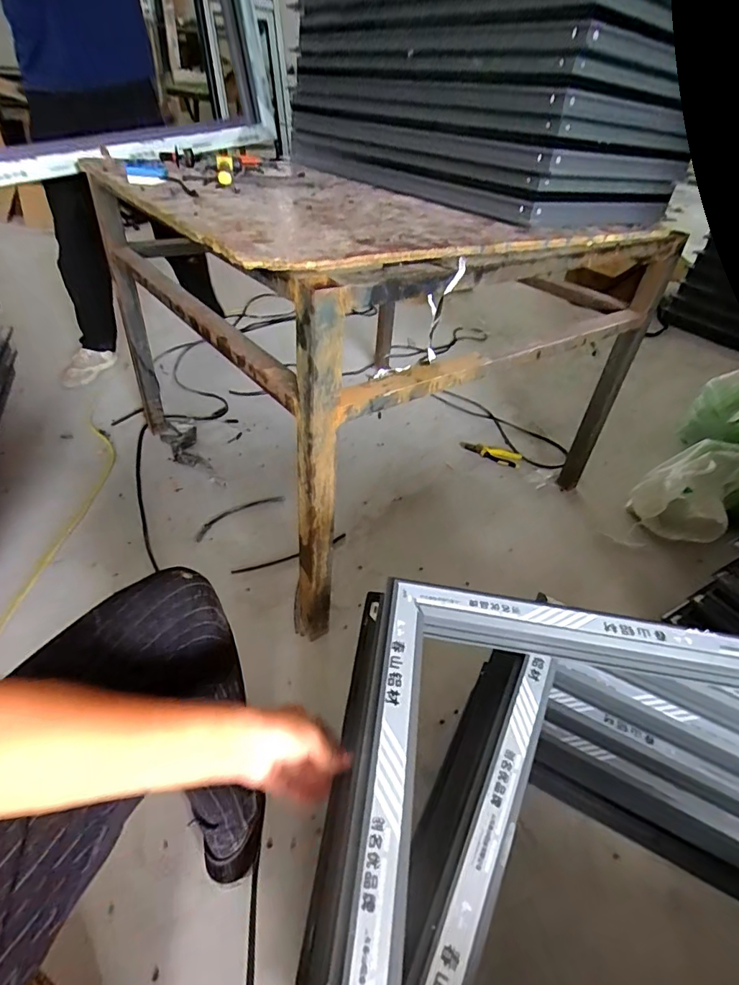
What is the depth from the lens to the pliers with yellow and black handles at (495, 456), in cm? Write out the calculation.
Edges: (460, 444), (521, 461)
Physical size across the line of sight ~ 21.5 cm
Apparent size = sqrt((521 - 460)**2 + (461 - 444)**2) = 63 px
Focal length ~ 490 px
Depth = focal length * physical size / apparent size = 490 * 21.5 / 63 = 167.2 cm
